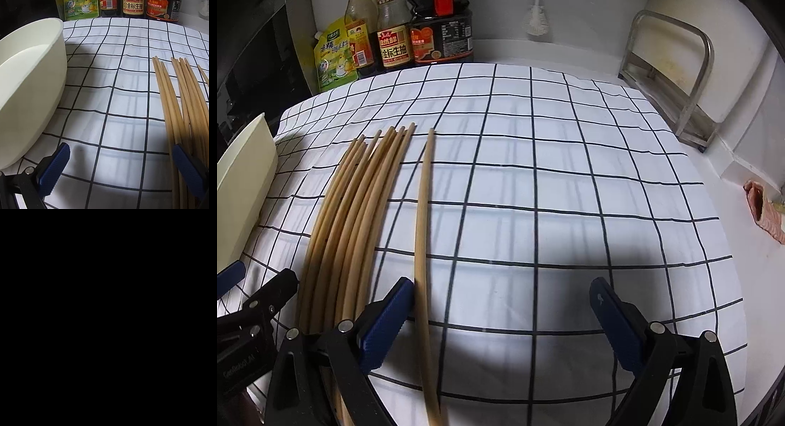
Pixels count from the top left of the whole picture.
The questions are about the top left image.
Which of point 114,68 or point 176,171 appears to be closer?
point 176,171

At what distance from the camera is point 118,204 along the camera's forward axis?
0.092 m

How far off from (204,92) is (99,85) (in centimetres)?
15.8

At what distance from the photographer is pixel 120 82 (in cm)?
17.5

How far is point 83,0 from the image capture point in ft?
1.062

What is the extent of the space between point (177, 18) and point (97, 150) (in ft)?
1.237

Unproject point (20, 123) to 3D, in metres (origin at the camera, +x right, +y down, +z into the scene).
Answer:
(-0.074, 0.016, 0.093)

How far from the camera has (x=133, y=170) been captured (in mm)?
110

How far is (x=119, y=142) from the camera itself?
0.129 meters

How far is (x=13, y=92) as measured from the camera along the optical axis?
75 mm

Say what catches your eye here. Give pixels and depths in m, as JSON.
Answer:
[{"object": "cream plastic tub", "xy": [16, 92], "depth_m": 0.078}]

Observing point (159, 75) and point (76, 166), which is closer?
point (76, 166)

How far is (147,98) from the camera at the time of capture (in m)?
0.155

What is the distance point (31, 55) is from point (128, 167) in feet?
0.848

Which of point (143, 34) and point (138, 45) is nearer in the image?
point (138, 45)

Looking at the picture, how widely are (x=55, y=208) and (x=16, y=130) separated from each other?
84mm

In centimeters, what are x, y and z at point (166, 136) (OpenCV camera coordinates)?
(6.6, 3.5, 12.4)

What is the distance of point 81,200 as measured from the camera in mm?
96
